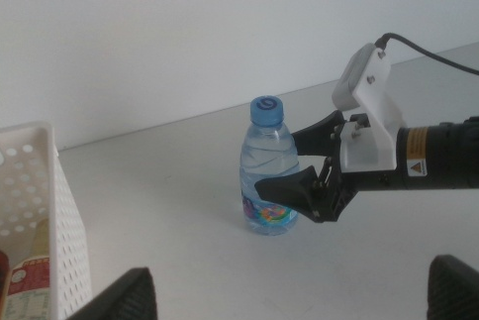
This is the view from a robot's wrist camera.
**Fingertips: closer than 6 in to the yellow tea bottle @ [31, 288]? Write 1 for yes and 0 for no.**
0

